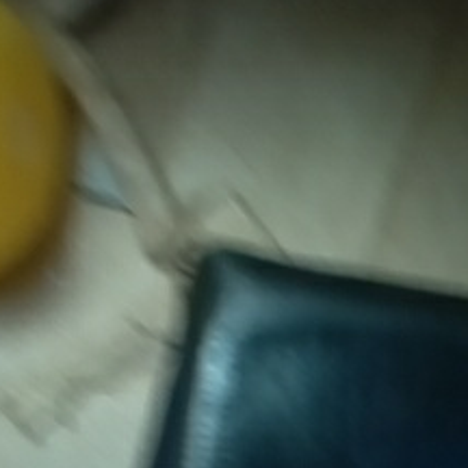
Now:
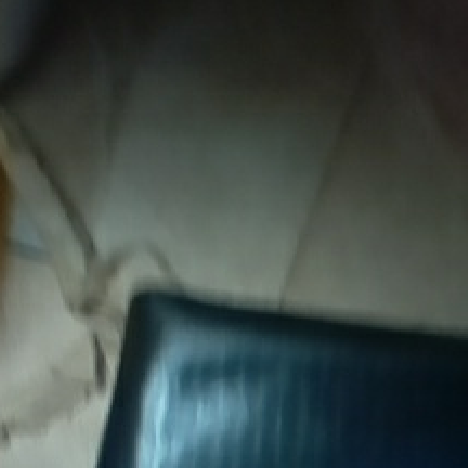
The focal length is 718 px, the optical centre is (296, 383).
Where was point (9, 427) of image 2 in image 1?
[83, 385]
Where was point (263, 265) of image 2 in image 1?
[351, 212]
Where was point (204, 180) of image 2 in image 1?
[288, 124]
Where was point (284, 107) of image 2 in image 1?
[372, 48]
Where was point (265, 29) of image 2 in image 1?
out of view
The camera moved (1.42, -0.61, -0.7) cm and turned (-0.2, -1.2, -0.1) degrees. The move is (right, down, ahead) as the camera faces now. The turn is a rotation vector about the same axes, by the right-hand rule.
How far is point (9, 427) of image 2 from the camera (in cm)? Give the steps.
Match in image 1: (83, 385)
Lens distortion: small
Without the rotation = (83, 385) rotated by (0.2, 1.2, 0.1) degrees = (99, 382)
Shift in x = 99 − 9 = 90 px
Pixels from centre = 99 − 296 = -197 px
Depth = (focal length × move right − pixels from centre × move ahead) / shift = (718 × 1.42 − (-197) × (-0.7)) / 90 = (1019.56 − 137.9) / 90 = 881.66 / 90 = 9.8 cm
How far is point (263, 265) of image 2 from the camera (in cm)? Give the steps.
Match in image 1: (351, 212)
Lens distortion: small
Without the rotation = (351, 212) rotated by (0.2, 1.2, 0.1) degrees = (367, 209)
Shift in x = 367 − 263 = 104 px
Pixels from centre = 367 − 296 = 71 px
Depth = (focal length × move right − pixels from centre × move ahead) / shift = (718 × 1.42 − 71 × (-0.7)) / 104 = (1019.56 − (-49.7)) / 104 = 1069.26 / 104 = 10.3 cm
